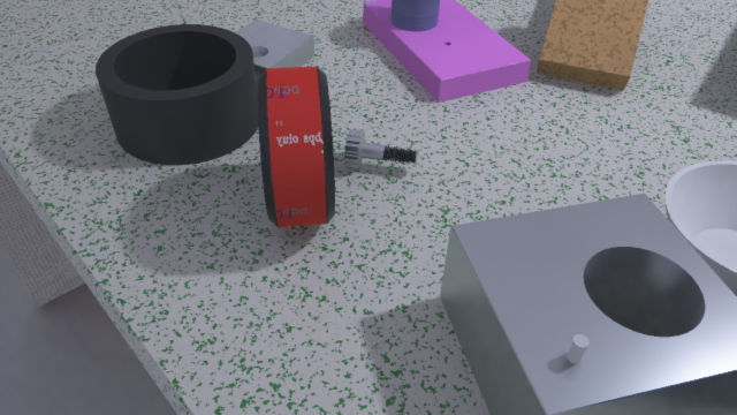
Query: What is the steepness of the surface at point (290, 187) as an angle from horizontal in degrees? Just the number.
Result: 80
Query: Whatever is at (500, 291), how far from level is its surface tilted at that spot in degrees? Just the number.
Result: 0
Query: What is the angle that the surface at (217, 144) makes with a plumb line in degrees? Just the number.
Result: 0
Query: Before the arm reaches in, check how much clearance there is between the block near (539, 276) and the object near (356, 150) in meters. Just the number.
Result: 0.094
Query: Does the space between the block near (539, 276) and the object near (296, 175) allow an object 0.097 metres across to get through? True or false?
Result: False
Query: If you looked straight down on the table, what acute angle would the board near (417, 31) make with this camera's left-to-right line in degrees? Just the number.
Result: 66
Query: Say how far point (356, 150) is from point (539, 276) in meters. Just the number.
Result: 0.153
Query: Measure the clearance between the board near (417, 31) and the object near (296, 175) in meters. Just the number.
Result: 0.108
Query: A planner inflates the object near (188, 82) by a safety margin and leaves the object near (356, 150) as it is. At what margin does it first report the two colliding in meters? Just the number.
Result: 0.069
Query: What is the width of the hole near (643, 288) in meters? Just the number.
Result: 0.048
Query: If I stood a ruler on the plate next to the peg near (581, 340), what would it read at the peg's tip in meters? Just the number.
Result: 0.010
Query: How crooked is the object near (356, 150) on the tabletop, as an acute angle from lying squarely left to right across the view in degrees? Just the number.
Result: 11
